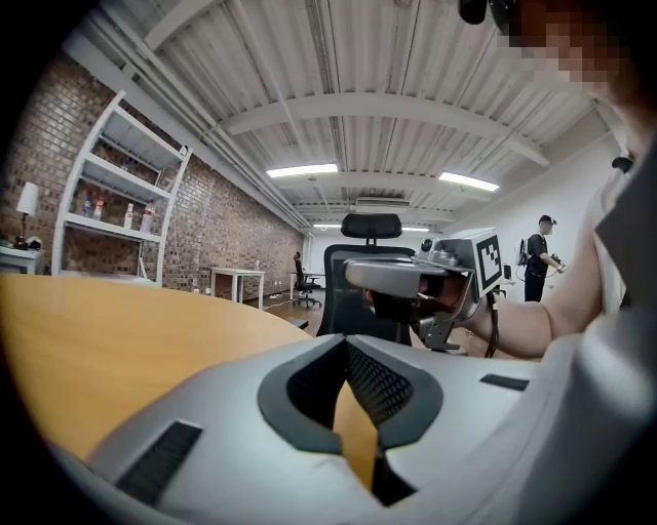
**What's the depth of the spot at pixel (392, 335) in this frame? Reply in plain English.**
The depth of the spot at pixel (392, 335) is 71.7 centimeters.

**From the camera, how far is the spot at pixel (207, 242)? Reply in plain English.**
The spot at pixel (207, 242) has a depth from the camera of 195.9 centimeters.

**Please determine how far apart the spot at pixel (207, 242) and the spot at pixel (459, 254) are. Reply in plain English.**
The real-world distance between the spot at pixel (207, 242) and the spot at pixel (459, 254) is approximately 280.9 centimeters.

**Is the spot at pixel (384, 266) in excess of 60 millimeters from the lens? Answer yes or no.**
yes

